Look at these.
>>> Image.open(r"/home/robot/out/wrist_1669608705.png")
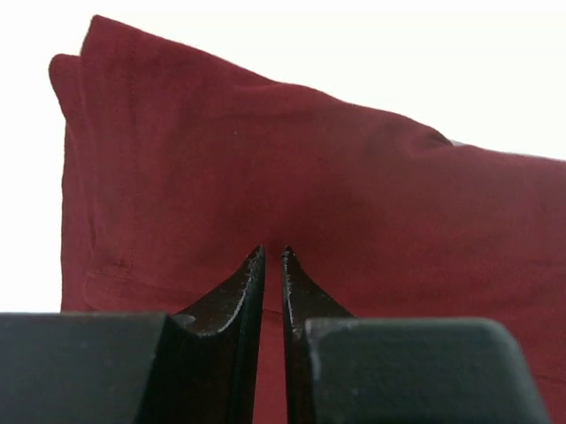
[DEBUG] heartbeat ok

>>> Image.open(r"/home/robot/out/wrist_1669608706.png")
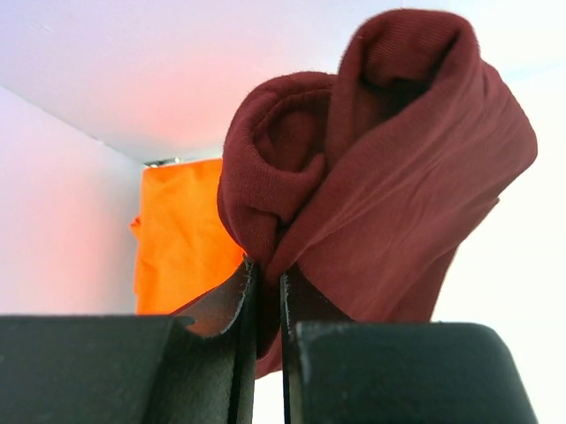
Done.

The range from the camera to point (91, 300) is forty centimetres.
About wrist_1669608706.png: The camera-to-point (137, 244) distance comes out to forty-eight centimetres.
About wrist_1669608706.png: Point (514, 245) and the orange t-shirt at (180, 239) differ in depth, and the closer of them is point (514, 245).
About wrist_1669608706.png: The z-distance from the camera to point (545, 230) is twenty-nine centimetres.
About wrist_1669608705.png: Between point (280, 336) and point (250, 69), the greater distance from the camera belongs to point (280, 336).
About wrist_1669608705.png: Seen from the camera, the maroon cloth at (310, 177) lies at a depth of fifteen centimetres.
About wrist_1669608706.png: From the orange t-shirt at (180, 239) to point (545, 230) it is thirty-six centimetres.
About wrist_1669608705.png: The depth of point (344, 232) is sixteen centimetres.
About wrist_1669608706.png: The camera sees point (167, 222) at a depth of forty-one centimetres.
